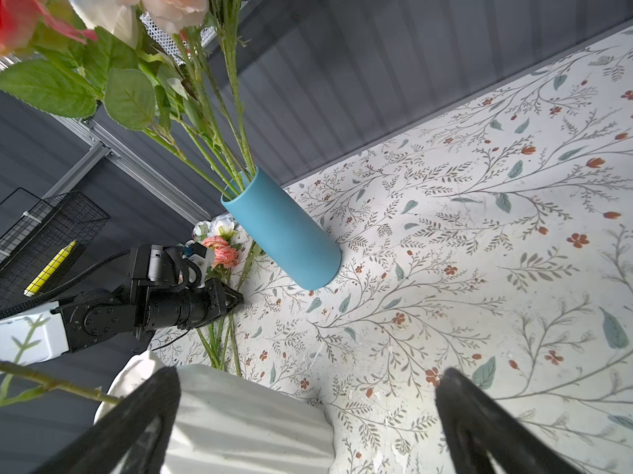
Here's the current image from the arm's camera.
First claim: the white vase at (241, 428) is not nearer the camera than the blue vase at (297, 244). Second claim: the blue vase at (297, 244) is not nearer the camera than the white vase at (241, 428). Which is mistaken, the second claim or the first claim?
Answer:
the first claim
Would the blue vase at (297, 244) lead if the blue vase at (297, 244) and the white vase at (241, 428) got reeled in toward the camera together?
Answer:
no
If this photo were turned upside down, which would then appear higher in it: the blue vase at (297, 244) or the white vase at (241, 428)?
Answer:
the white vase
